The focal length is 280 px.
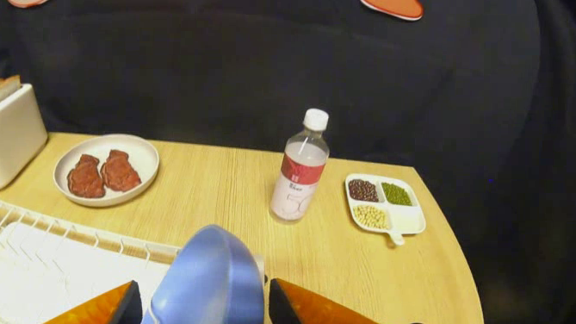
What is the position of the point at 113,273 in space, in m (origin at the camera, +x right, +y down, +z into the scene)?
(-0.195, 0.153, 0.258)

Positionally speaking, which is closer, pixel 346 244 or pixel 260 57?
pixel 346 244

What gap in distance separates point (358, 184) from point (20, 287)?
0.554m

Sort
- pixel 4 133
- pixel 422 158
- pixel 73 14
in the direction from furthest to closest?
pixel 422 158 → pixel 73 14 → pixel 4 133

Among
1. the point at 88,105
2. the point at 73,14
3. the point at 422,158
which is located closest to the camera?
the point at 73,14

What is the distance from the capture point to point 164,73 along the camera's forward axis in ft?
1.709

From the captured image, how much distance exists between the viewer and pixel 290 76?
55.0 centimetres

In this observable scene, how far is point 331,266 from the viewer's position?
363 mm

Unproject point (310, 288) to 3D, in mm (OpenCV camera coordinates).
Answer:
(39, 180, 327)

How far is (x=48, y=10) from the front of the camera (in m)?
0.374

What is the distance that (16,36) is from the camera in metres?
0.389

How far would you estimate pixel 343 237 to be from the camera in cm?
41.2

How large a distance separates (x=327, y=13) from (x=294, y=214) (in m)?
0.424

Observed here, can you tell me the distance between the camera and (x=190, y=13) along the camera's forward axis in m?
0.449

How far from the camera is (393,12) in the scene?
475 millimetres

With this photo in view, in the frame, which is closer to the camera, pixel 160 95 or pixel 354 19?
pixel 354 19

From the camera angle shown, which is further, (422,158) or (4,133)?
(422,158)

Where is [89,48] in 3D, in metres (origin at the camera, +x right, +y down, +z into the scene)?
(-0.409, -0.300, 0.459)

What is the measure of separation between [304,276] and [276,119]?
1.255 feet

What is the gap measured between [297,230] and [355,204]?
0.116 meters

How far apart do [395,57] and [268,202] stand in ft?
1.423

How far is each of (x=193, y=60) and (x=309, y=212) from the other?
1.301 feet

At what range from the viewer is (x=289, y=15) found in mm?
474
